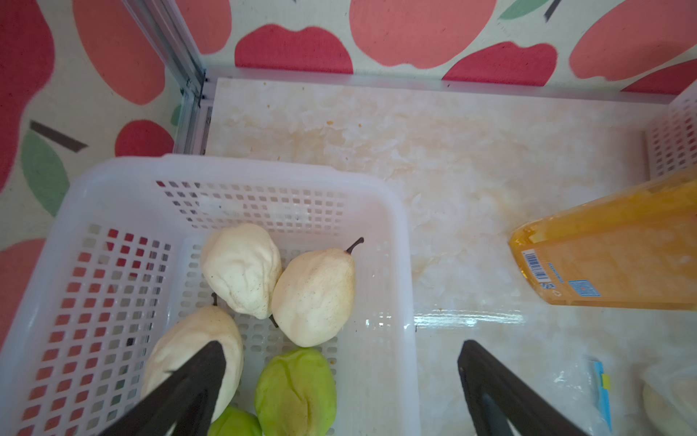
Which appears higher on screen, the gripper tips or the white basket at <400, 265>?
The white basket at <400, 265> is higher in the shot.
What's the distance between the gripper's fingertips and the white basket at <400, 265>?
Looks like 10.7 cm.
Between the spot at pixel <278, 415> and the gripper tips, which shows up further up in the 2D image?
The gripper tips are further up in the 2D image.
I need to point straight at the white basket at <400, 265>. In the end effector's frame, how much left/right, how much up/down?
It's 4.4 cm right and 3.3 cm down in the gripper's frame.
